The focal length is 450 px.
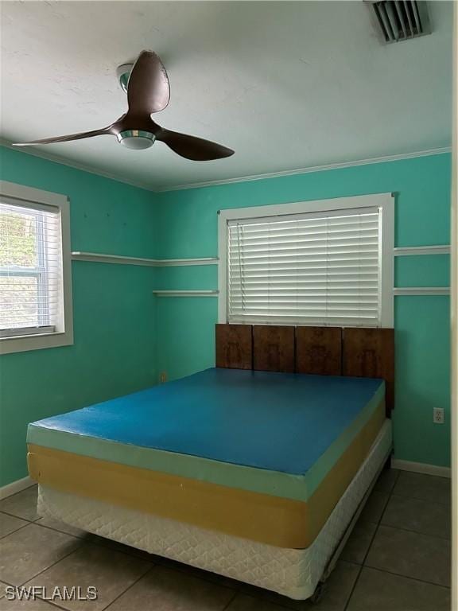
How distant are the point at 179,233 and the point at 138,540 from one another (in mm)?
2864

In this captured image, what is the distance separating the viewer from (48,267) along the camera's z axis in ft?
11.0

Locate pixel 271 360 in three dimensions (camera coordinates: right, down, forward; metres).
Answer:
(0.37, 0.47, 3.85)

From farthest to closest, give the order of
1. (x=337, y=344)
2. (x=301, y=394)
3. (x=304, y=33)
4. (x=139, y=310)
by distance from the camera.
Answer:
(x=139, y=310)
(x=337, y=344)
(x=301, y=394)
(x=304, y=33)

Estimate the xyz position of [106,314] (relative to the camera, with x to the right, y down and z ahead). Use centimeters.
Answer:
(-105, 8, 385)

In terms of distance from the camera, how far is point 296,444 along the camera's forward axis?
205cm

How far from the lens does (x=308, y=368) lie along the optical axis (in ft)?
12.1

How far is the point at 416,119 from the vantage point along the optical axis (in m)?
2.69

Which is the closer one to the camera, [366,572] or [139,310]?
[366,572]

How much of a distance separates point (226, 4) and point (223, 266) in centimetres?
258

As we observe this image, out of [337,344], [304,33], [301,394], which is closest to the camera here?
[304,33]

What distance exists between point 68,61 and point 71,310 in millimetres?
1932

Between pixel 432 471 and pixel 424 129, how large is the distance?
7.89ft

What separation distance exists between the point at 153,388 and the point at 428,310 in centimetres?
208

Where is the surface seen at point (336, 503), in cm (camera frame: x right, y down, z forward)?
(50, 93, 209)

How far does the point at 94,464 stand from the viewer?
2146 mm

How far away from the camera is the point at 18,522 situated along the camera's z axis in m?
2.68

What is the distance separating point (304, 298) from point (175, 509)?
7.44ft

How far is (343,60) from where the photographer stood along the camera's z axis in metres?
2.02

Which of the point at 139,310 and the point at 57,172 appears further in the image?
the point at 139,310

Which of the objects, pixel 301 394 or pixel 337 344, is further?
pixel 337 344

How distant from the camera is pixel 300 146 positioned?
125 inches

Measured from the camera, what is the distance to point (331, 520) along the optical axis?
6.68 feet
